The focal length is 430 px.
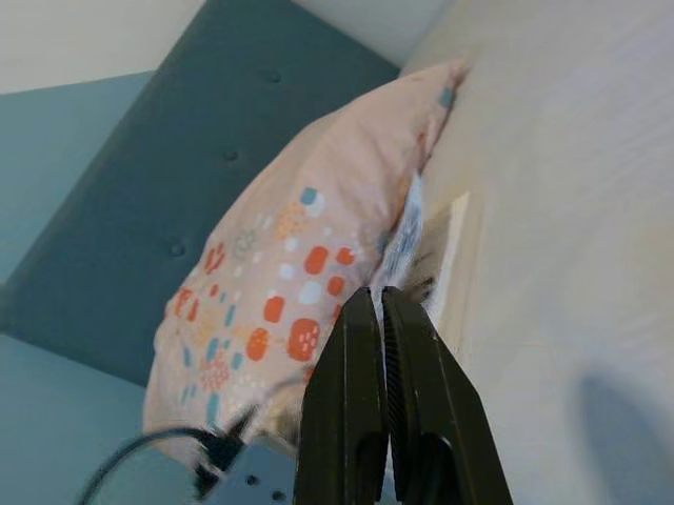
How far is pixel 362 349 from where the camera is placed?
8.1cm

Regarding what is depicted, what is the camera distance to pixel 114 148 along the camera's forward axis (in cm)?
80.1

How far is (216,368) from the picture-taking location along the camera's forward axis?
0.502 metres

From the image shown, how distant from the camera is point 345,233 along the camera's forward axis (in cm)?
51.1

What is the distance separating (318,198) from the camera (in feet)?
1.779

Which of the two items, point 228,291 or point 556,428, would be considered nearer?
point 556,428

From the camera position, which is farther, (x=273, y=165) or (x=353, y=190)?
(x=273, y=165)

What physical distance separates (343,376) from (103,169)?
85.0 cm

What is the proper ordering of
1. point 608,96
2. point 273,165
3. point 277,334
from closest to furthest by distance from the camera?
point 608,96 → point 277,334 → point 273,165

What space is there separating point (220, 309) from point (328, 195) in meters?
0.204

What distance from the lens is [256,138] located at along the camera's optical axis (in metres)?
0.869

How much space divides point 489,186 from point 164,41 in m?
0.843

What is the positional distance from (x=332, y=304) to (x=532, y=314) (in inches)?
10.83

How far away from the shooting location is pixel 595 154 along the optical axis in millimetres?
253

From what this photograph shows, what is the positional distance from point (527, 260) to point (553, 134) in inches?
4.42

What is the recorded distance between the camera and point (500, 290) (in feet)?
0.886

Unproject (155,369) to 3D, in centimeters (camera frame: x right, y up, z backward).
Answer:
(-28.4, -19.2, -66.9)

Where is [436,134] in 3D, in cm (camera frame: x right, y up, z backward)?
(13.7, 15.5, -57.8)

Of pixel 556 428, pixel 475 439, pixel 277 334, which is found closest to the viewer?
pixel 475 439

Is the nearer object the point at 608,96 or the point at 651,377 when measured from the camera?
the point at 651,377

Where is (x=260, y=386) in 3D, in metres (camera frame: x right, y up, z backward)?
(-0.079, -0.146, -0.448)

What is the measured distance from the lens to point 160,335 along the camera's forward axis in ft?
2.206

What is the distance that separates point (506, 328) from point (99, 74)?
955 millimetres
